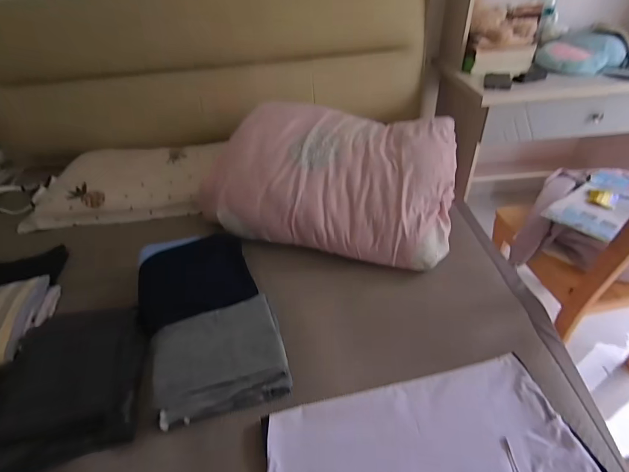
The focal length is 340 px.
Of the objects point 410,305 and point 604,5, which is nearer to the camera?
point 410,305

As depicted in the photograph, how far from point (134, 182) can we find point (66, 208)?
225 mm

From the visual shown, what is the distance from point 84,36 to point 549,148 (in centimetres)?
218.5

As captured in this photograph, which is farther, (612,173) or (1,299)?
(612,173)

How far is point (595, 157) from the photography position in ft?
5.102

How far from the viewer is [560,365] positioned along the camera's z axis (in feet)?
2.173

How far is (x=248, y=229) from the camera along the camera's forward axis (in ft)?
3.130

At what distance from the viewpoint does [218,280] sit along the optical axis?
101.2 centimetres

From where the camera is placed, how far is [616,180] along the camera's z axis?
3.495 feet

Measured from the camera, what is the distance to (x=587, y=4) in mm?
1512

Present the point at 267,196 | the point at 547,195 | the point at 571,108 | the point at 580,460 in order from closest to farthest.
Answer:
the point at 580,460, the point at 267,196, the point at 547,195, the point at 571,108

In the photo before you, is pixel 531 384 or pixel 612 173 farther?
pixel 612 173

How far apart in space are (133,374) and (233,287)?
39.3 centimetres

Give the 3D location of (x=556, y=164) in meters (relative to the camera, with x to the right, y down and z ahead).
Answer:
(1.218, -0.360, 1.715)

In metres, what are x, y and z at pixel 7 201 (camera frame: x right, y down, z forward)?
(-1.153, -0.129, 1.280)

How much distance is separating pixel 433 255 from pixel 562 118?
0.853 meters

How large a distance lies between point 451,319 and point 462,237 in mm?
323

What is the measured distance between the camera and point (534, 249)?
95.6 cm

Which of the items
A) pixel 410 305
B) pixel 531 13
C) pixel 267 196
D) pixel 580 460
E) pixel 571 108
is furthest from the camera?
pixel 531 13

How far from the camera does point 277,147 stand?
96.9 centimetres

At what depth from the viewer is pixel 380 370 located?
2.304 feet

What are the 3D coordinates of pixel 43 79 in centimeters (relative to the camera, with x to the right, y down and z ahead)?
(-107.0, -61.8, 134.5)

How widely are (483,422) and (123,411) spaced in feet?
2.091
